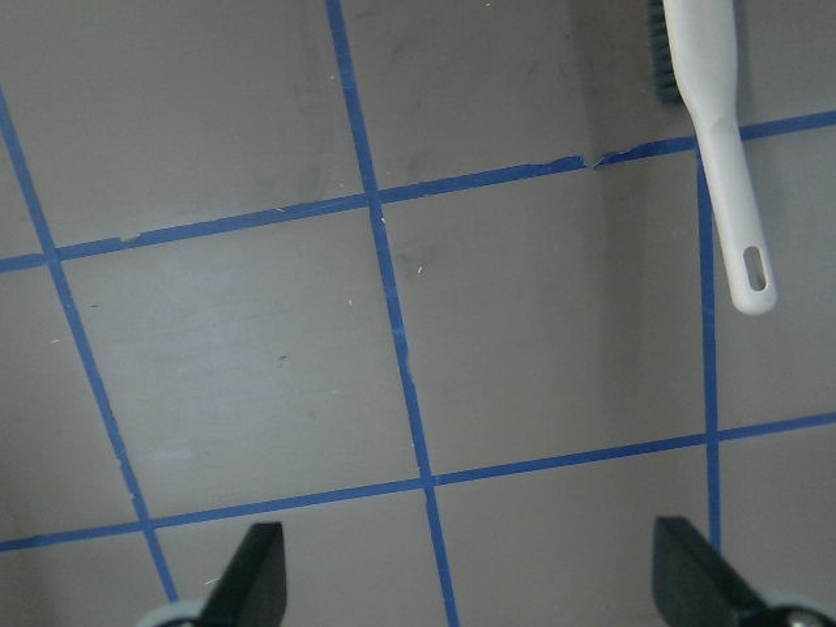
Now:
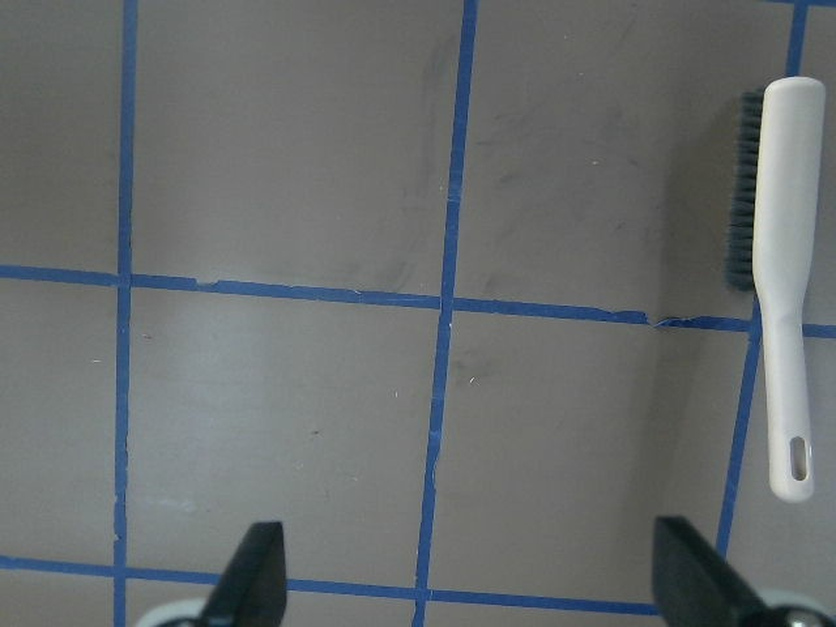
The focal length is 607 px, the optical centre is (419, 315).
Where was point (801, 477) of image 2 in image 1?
[761, 287]
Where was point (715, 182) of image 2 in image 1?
out of view
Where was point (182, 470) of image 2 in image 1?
[170, 423]
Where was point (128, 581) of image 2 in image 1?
[157, 531]
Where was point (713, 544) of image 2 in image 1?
[700, 371]
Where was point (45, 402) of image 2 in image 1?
[23, 391]
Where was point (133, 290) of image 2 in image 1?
[63, 264]
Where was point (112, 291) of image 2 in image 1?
[45, 270]
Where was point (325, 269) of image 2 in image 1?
[242, 195]
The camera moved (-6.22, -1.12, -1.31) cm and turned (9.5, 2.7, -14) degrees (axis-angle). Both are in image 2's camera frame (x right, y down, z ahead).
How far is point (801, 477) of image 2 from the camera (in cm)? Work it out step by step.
Same point in image 1: (761, 287)
Lens distortion: small
Corrected for the turn = (761, 287) rotated by (-9.5, -2.7, 14) degrees = (714, 466)
Shift in x = 714 - 801 = -87 px
Pixels from centre = 714 - 419 = 295 px
Depth = (focal length × move right - pixels from centre × move ahead) / shift = (607 × (-6.22) - 295 × (-1.31)) / (-87) = (-3775.54 - (-386.45)) / (-87) = -3389.09 / (-87) = 39.0 cm
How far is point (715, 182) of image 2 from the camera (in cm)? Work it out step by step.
Same point in image 1: out of view, so can't triangulate
Estimated depth ≈ 44.6 cm
